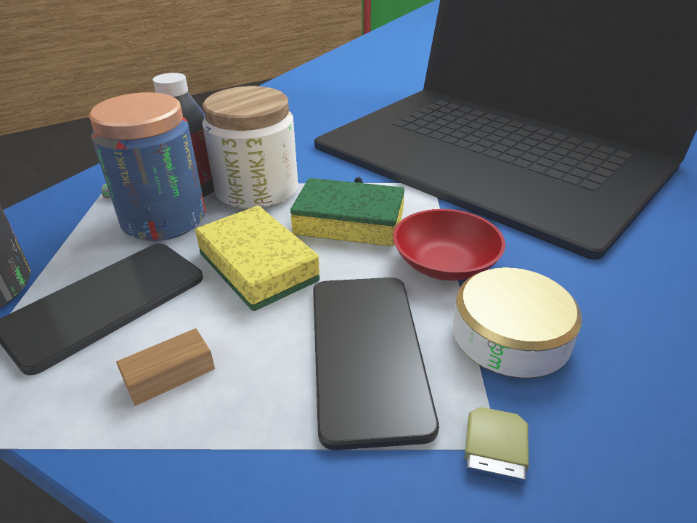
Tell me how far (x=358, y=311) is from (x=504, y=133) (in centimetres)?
36.8

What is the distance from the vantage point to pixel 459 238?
477 millimetres

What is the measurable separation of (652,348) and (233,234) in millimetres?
337

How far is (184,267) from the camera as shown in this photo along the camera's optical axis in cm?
44.5

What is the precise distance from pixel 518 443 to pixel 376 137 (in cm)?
43.0

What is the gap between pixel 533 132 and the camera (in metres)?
0.65

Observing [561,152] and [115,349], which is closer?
[115,349]

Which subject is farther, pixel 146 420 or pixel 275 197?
pixel 275 197

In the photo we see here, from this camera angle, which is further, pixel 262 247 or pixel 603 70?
pixel 603 70

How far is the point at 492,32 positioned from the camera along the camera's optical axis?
69.0 centimetres

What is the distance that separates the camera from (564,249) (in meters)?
0.48

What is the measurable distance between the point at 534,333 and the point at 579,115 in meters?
0.41

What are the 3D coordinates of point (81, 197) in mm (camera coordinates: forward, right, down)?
(559, -283, -68)

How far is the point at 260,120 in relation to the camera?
48.0 cm

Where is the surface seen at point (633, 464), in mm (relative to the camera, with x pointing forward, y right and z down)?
(307, 166, 118)

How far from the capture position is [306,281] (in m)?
0.43

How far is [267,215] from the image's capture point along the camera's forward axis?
0.47 m
